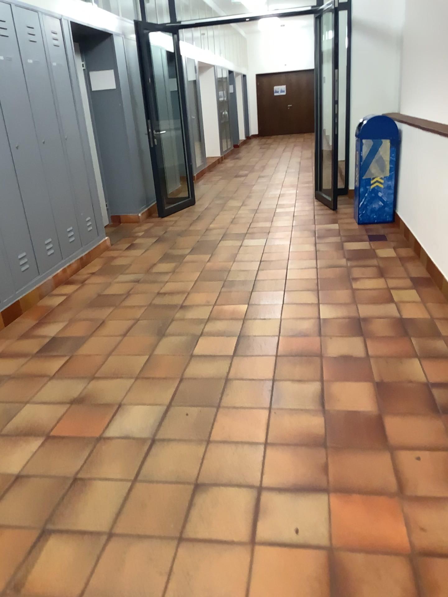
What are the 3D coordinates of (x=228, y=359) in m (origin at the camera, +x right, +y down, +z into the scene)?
(0.03, 0.38, 2.78)

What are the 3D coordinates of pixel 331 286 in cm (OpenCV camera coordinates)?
(80, -4, 367)

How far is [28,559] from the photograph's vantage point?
5.29 ft

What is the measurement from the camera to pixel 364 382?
2.45m

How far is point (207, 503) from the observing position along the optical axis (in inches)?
70.3

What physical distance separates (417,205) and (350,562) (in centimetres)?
351

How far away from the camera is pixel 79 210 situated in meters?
4.77

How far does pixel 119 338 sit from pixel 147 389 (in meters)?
0.68

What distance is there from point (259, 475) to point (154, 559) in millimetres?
500

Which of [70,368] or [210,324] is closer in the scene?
[70,368]

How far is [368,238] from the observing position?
4.80 meters

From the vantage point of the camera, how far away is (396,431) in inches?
82.4

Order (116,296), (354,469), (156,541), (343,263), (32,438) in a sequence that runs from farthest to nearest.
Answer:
(343,263) > (116,296) > (32,438) > (354,469) > (156,541)

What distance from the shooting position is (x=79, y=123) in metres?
4.76

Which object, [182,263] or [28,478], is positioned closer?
[28,478]

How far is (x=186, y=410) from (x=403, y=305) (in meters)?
1.71

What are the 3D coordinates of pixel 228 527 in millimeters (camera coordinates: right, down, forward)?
(19, 800, 1682)

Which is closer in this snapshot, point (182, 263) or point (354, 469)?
point (354, 469)

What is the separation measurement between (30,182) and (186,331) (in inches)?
70.0

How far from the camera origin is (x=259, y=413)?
2.29 metres

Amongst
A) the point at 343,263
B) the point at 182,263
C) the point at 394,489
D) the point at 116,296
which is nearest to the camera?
the point at 394,489

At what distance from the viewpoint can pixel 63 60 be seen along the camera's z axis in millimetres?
4461

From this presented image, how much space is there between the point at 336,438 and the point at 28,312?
8.24ft
